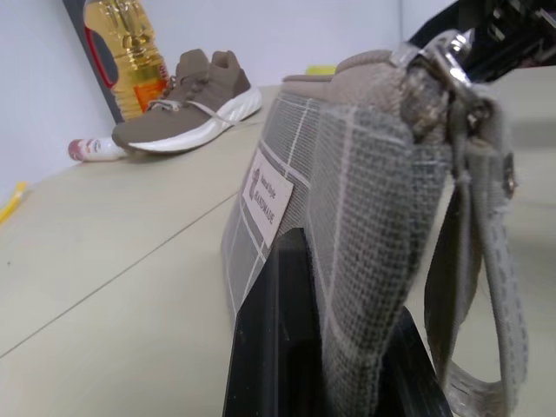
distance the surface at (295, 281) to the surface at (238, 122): 53.2 cm
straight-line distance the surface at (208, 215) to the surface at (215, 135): 24.2 cm
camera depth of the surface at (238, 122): 56.8 cm
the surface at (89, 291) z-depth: 25.2 cm
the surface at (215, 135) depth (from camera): 51.9 cm
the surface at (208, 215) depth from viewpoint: 31.1 cm
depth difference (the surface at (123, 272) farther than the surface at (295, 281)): 19.8 cm
